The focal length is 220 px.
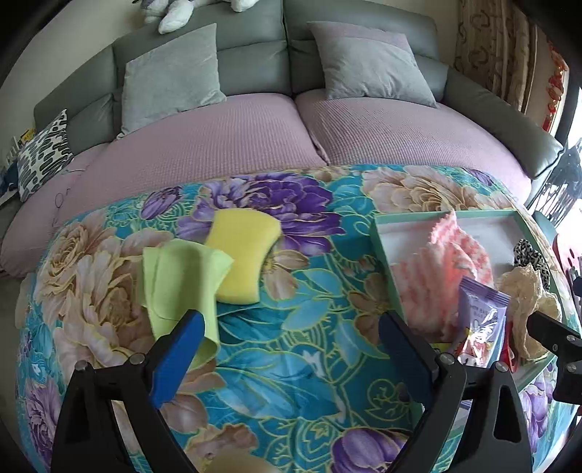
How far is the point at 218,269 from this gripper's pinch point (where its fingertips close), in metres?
0.063

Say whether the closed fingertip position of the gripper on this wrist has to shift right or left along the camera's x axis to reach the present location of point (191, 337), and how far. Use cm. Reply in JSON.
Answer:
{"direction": "left", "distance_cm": 4.6}

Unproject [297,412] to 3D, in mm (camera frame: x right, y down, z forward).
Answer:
(6, 133, 149)

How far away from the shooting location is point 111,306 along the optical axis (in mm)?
202

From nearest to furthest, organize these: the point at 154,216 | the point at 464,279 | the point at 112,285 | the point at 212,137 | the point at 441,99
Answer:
the point at 464,279 < the point at 112,285 < the point at 154,216 < the point at 212,137 < the point at 441,99

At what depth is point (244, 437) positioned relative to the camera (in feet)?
0.445

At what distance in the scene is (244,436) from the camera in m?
0.136

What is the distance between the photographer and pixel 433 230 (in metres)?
0.218

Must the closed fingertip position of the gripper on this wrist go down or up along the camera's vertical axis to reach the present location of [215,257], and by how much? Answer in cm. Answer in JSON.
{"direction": "up", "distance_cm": 3.0}

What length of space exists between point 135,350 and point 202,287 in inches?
5.19

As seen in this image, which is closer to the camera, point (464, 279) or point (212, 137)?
point (464, 279)

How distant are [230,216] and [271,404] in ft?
0.613

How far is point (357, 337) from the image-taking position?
0.184 m

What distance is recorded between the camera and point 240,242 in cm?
21.4

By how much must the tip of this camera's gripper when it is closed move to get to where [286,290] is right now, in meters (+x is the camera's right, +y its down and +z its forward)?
(-0.003, 0.004, 0.085)

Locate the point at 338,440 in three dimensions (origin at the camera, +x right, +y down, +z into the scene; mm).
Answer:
(40, 158, 133)

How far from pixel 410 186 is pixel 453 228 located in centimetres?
10.1

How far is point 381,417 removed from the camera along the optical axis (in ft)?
0.459

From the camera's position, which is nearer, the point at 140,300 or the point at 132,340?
the point at 140,300

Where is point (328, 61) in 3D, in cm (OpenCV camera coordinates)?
(12.2, -60.5, 51.9)

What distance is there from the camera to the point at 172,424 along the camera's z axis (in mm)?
137

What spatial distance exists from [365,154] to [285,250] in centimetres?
28.4

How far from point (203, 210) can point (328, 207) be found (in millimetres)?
166

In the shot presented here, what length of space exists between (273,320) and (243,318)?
0.093ft

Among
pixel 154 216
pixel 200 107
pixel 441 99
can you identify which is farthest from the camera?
pixel 441 99

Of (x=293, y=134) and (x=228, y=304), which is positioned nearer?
(x=228, y=304)

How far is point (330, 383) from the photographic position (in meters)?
0.162
